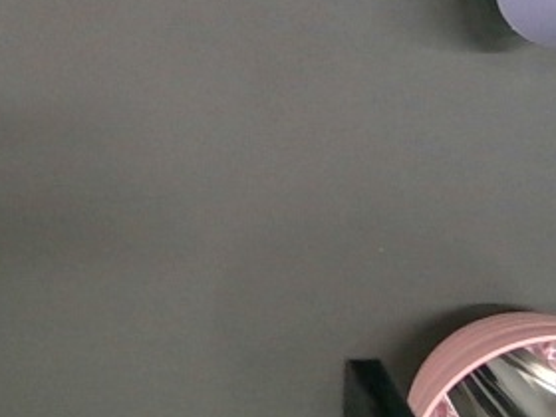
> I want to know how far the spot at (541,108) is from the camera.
0.603m.
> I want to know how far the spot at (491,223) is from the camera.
0.632m.
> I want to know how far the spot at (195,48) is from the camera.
0.544m.
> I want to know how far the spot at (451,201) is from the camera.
0.620m.
